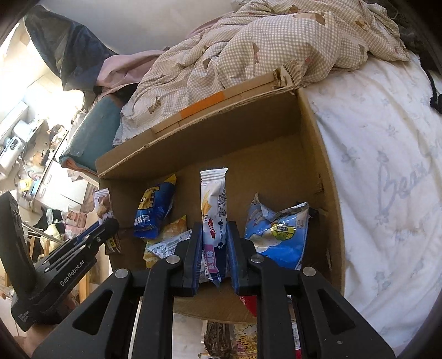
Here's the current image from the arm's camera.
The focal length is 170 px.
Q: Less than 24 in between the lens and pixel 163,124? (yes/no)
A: Yes
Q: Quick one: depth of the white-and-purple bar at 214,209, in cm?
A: 12.0 cm
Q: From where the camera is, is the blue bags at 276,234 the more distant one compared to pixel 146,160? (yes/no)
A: No
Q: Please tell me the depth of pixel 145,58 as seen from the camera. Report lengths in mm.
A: 722 mm
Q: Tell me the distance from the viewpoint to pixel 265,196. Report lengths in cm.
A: 20.7 cm
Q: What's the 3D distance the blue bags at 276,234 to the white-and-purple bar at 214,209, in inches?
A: 2.5 in
